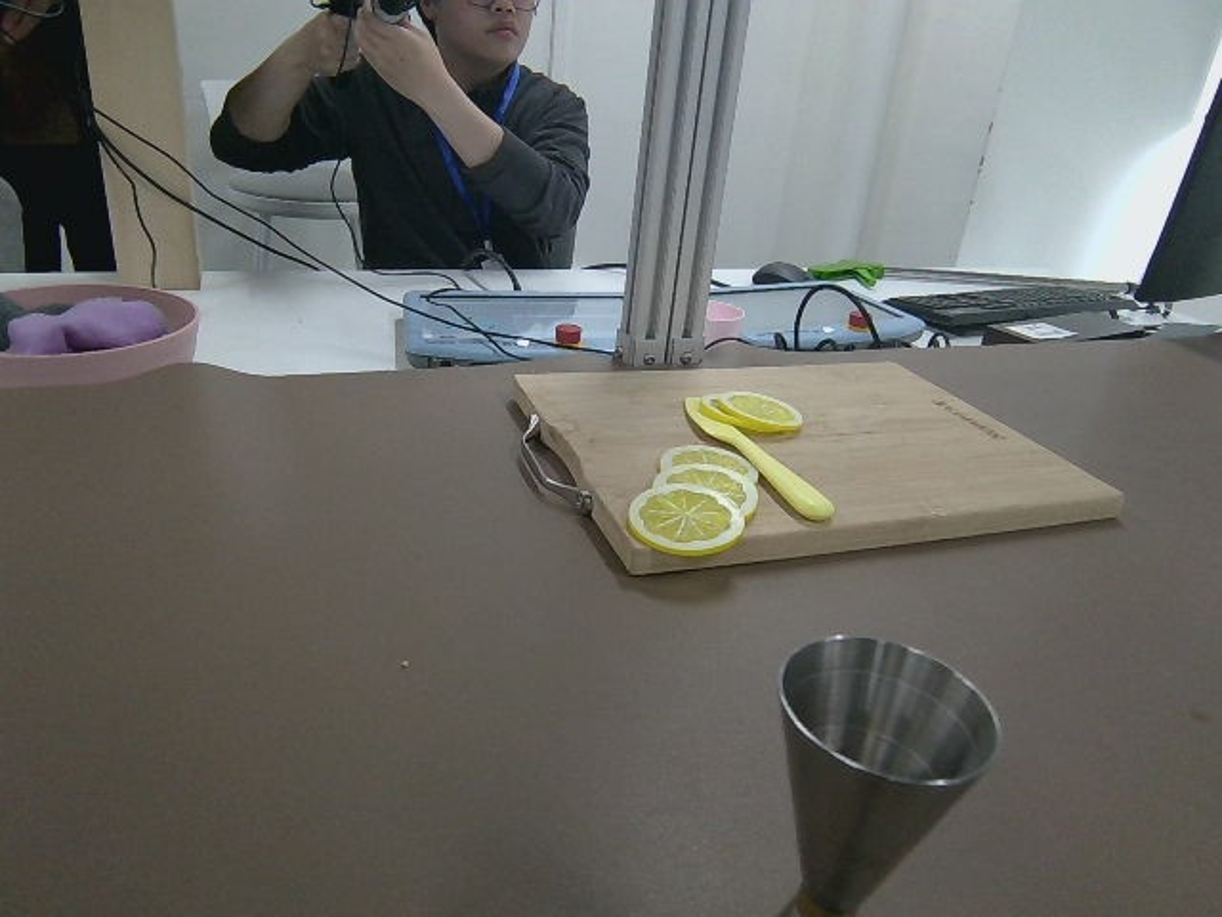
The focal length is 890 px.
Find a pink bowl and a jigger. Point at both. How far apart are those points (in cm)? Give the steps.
Pink bowl: at (90, 367), depth ≈ 65.0 cm
Jigger: at (892, 734), depth ≈ 21.0 cm
Offset in the image plane ≈ 46.8 cm
Depth offset = 65.0 - 21.0 = 44.0 cm
Total distance = √(offset in the image plane² + depth offset²) = √(46.8² + 44.0²) = 64.2 cm
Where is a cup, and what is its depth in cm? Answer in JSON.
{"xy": [722, 319], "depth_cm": 93.8}
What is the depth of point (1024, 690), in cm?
39.1
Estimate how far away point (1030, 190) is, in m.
2.426
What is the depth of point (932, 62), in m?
2.399
